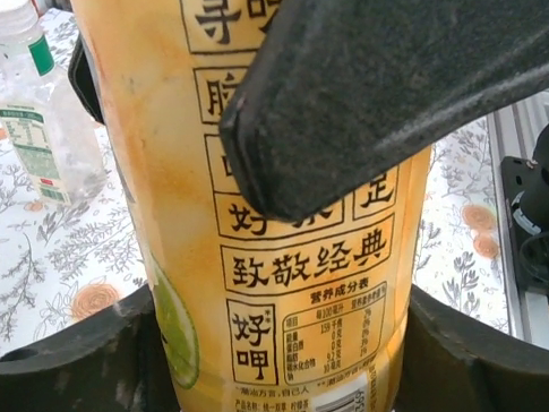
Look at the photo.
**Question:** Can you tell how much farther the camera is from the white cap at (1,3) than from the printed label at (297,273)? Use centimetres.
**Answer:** 25.7 cm

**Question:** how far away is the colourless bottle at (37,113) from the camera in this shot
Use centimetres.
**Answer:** 37.5 cm

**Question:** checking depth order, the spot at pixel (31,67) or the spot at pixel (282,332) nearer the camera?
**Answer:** The spot at pixel (282,332)

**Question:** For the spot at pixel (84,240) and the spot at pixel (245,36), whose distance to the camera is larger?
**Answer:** The spot at pixel (84,240)

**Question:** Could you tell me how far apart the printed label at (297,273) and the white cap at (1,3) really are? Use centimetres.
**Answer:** 36.1 cm

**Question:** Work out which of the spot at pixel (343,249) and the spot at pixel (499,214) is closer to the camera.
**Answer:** The spot at pixel (343,249)

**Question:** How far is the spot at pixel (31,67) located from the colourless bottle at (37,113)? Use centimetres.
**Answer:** 3.9 cm

